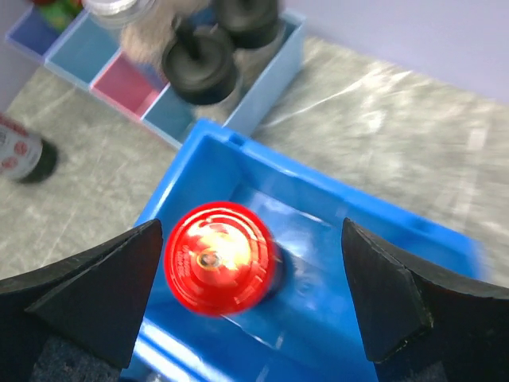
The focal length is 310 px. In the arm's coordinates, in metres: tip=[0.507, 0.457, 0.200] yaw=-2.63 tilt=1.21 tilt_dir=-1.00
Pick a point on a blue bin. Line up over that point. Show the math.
Blue bin: at (301, 336)
Spot straight below the gripper: (260, 239)
Gap right in the image ≈ 0.014 m
Gap up in the image ≈ -0.065 m
Image right, in the arm's axes = (cos(yaw), sin(yaw)) = (cos(-2.63), sin(-2.63)) = (-0.872, -0.490)
Image up, in the arm's axes = (-sin(yaw), cos(yaw)) = (0.490, -0.872)
Move = gap right × image right + gap up × image up = 0.014 × (-0.872, -0.490) + (-0.065) × (0.490, -0.872) = (-0.044, 0.050) m
Goal = tip + move = (0.507, 0.457) + (-0.044, 0.050) = (0.463, 0.507) m
Length of the move = √((-0.044)² + 0.050²) = 0.067 m
Lined up already (within 0.02 m)? 0.067 ≥ 0.02, so no
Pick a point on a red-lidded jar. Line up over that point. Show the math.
Red-lidded jar: at (223, 266)
Spot straight below the gripper: (260, 239)
Gap right in the image ≈ -0.021 m
Gap up in the image ≈ -0.015 m
Image right, in the arm's axes = (cos(yaw), sin(yaw)) = (cos(-2.63), sin(-2.63)) = (-0.872, -0.490)
Image up, in the arm's axes = (-sin(yaw), cos(yaw)) = (0.490, -0.872)
Move = gap right × image right + gap up × image up = -0.021 × (-0.872, -0.490) + (-0.015) × (0.490, -0.872) = (0.011, 0.023) m
Goal = tip + move = (0.507, 0.457) + (0.011, 0.023) = (0.518, 0.480) m
Length of the move = √(0.011² + 0.023²) = 0.025 m
Lined up already (within 0.02 m)? 0.025 ≥ 0.02, so no
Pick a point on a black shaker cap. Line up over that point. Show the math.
Black shaker cap: at (250, 21)
Spot straight below the gripper: (260, 239)
Gap right in the image ≈ -0.013 m
Gap up in the image ≈ 0.186 m
Image right, in the arm's axes = (cos(yaw), sin(yaw)) = (cos(-2.63), sin(-2.63)) = (-0.872, -0.490)
Image up, in the arm's axes = (-sin(yaw), cos(yaw)) = (0.490, -0.872)
Move = gap right × image right + gap up × image up = -0.013 × (-0.872, -0.490) + 0.186 × (0.490, -0.872) = (0.102, -0.156) m
Goal = tip + move = (0.507, 0.457) + (0.102, -0.156) = (0.609, 0.301) m
Length of the move = √(0.102² + (-0.156)²) = 0.186 m
Lined up already (within 0.02 m)? 0.186 ≥ 0.02, so no
